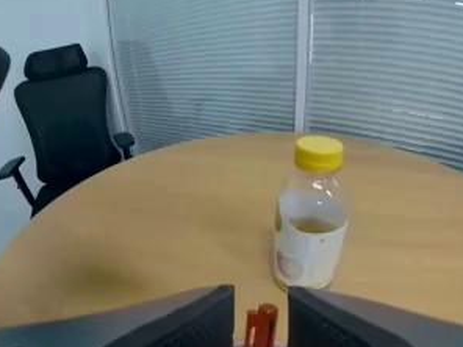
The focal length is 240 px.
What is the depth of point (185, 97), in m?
1.059
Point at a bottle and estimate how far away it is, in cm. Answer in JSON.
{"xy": [312, 213], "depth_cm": 19.6}
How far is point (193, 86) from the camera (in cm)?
101.0
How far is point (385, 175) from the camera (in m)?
0.518
